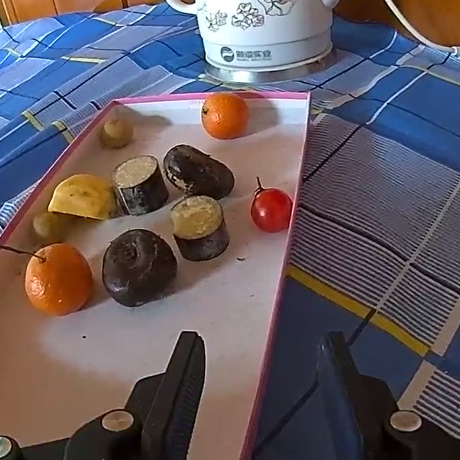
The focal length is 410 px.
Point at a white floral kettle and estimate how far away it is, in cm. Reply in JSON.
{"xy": [263, 1], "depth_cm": 34.9}
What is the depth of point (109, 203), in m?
0.27
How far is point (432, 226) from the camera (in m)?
0.25
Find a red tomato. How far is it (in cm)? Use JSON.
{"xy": [271, 209], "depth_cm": 23.8}
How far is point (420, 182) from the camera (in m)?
0.28
